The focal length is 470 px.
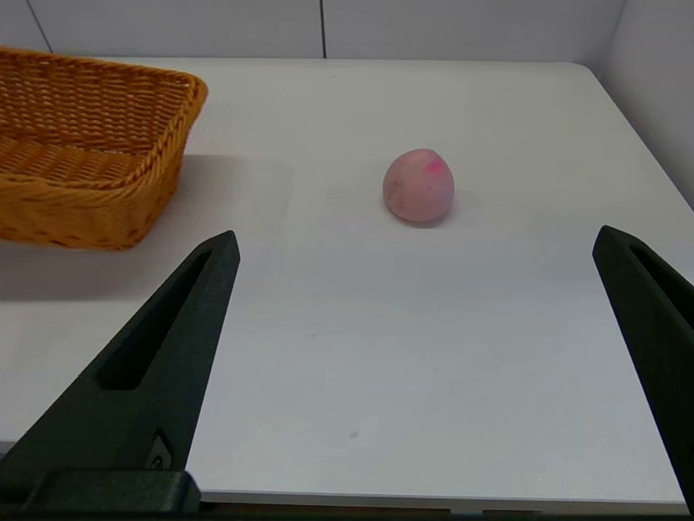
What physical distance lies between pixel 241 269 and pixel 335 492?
180mm

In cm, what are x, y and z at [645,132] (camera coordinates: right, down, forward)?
(34.2, -14.6, 51.3)

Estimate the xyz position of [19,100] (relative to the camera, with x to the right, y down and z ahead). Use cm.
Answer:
(-30.5, -14.9, 45.2)

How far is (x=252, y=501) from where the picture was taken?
0.239 meters

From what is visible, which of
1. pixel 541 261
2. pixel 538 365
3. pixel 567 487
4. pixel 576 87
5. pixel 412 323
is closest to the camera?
pixel 567 487

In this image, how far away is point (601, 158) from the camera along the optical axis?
0.454 meters

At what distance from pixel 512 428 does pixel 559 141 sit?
13.52 inches

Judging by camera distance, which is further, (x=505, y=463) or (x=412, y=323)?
(x=412, y=323)

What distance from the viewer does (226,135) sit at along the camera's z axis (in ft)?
1.684

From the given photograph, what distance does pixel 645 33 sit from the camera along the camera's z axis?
20.61 inches

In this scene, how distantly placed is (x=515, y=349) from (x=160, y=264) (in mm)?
265

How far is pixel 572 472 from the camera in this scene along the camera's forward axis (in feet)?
0.763

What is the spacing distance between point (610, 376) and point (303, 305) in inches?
7.89

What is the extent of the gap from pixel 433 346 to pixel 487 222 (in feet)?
0.457

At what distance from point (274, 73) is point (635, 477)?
0.599 meters

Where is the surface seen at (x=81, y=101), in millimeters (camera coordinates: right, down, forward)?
(-246, -147, 445)

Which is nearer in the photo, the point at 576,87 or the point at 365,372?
the point at 365,372

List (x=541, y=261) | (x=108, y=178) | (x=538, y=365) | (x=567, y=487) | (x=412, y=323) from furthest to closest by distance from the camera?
(x=108, y=178) > (x=541, y=261) > (x=412, y=323) > (x=538, y=365) > (x=567, y=487)

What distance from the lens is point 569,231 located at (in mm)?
373

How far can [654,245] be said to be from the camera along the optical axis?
0.356 m

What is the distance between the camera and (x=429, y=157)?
0.377 metres

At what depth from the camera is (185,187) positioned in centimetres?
44.2

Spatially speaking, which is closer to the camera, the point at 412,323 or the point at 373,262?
the point at 412,323
